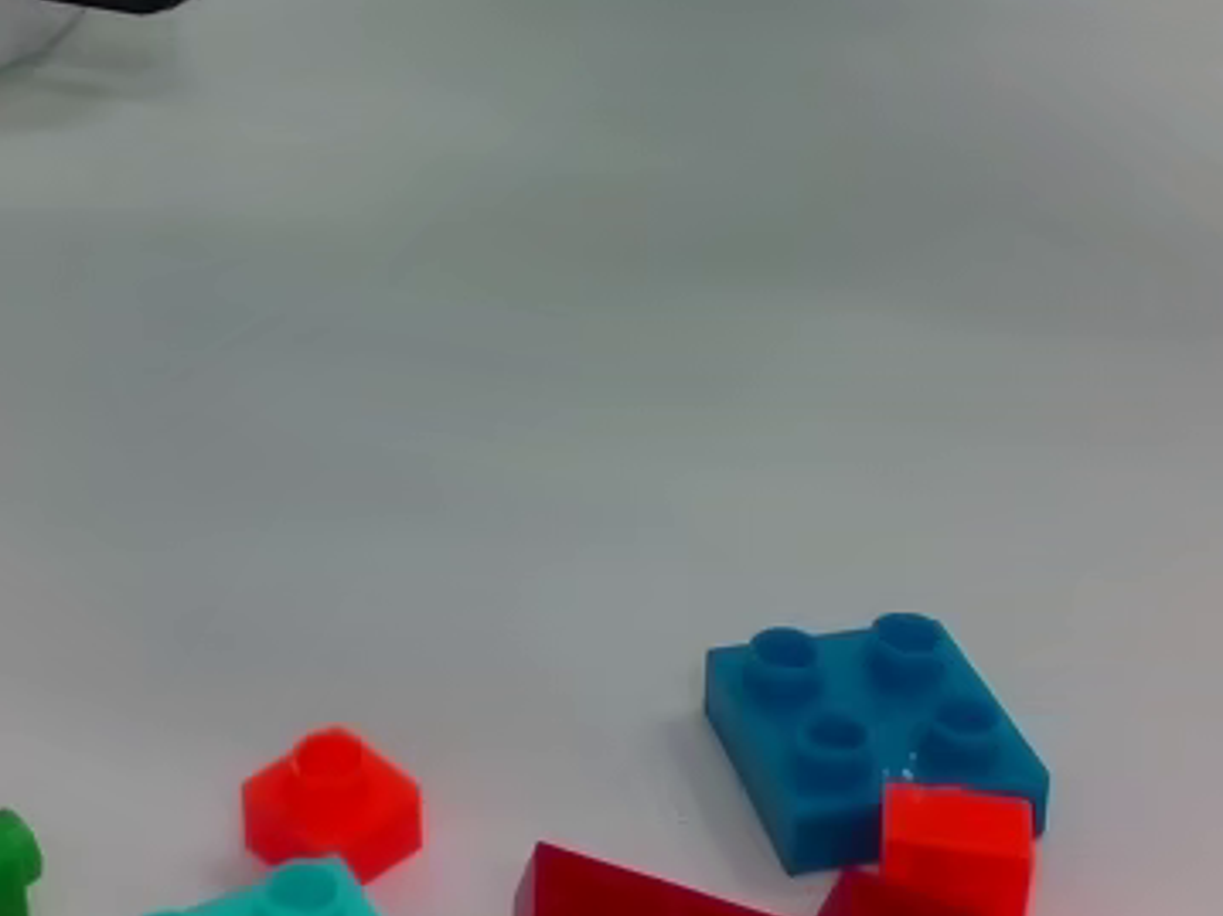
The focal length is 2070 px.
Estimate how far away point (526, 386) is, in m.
0.347
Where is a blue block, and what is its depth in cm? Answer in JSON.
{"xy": [819, 716], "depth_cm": 25.0}
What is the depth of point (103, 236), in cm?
40.6
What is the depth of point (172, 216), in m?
0.412
